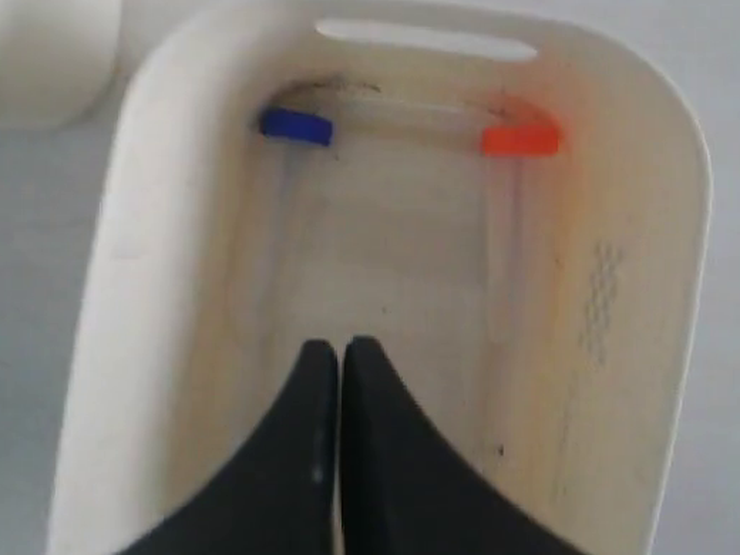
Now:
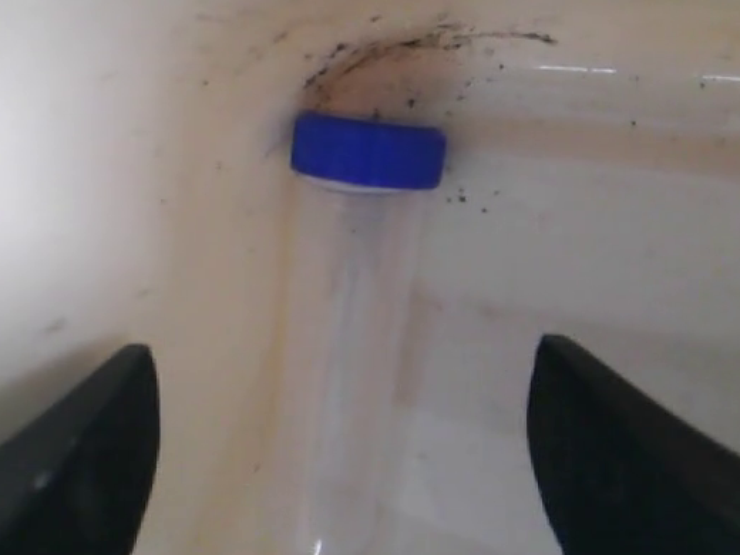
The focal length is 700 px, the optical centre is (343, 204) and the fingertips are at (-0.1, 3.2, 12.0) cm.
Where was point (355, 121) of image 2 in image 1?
[293, 111]
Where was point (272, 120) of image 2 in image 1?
[254, 111]
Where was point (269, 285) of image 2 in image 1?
[247, 189]
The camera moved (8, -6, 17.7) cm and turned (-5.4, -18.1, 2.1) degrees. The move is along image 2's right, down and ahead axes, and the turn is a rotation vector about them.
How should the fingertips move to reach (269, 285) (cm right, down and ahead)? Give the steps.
In image 1: (247, 189)
Lens distortion: small
With the camera's turn undone = (247, 189) rotated by (5.4, 18.1, -2.1) degrees = (469, 121)
Parallax in x = 469 - 269 = 200 px
Pixels from centre = 469 - 343 = 126 px
Depth = (focal length · move right - pixels from centre · move ahead) / parallax = (700 · 8 - 126 · 17.7) / 200 = (5600 - 2230.2) / 200 = 3369.8 / 200 = 16.8 cm
Right of the camera = (x - centre x) · depth / focal length = (269 - 343) · 16.8 / 700 = -1.8 cm
Down from the camera = (y - centre y) · depth / focal length = (285 - 204) · 16.8 / 700 = 1.9 cm
Offset = (right, down, depth) - fingertips = (-1.8, 1.9, 16.8) - (-0.1, 3.2, 12.0) = (-1.7, -1.3, 4.8) cm
Would closing now pinch that exact spot? no
